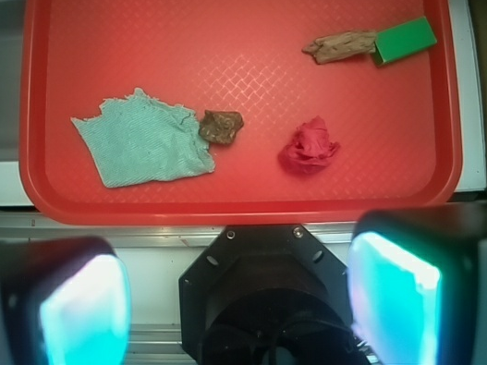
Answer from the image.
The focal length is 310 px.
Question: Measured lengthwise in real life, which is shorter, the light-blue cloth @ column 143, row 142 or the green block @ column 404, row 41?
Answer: the green block

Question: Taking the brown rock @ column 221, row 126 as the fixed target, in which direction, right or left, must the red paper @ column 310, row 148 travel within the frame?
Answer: left

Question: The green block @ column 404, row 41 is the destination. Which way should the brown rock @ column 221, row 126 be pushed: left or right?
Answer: right

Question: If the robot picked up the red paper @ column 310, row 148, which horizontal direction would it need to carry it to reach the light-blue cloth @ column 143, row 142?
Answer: left

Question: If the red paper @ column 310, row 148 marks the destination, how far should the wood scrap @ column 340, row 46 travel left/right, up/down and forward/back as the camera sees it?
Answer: 1.5 in left / 3.7 in down / 1.5 in back

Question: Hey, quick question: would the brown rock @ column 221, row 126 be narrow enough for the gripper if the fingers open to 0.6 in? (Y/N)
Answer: N

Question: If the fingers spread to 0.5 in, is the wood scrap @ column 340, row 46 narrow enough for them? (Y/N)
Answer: N

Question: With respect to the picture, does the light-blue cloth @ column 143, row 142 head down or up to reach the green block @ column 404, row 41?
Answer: up

